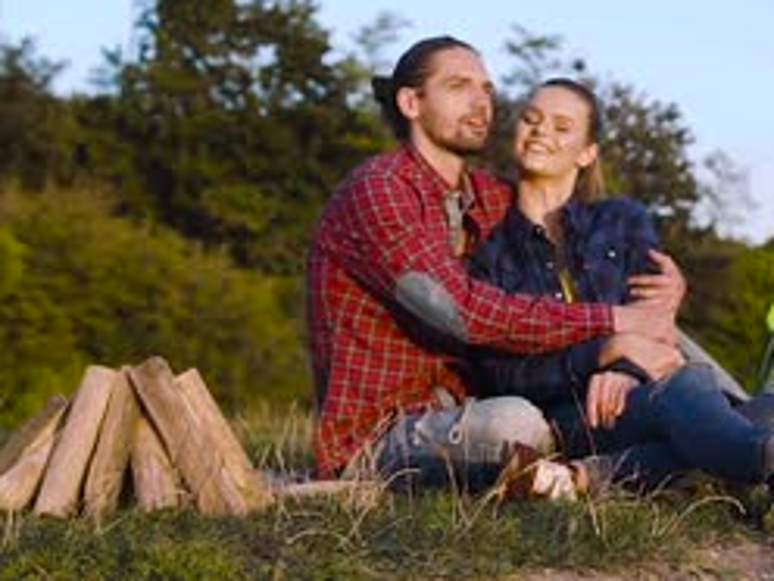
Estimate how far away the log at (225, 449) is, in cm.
528.5
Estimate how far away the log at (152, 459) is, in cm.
534.8
